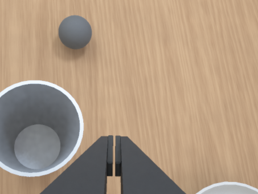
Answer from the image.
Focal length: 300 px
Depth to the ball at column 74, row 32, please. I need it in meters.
0.366 m.
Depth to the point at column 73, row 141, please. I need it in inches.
11.1 in.
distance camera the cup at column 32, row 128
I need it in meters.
0.353 m.
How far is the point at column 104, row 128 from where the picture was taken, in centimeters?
37.9 cm.
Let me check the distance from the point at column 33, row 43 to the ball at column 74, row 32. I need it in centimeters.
6.4 cm.
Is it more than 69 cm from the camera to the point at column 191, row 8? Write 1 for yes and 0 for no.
0
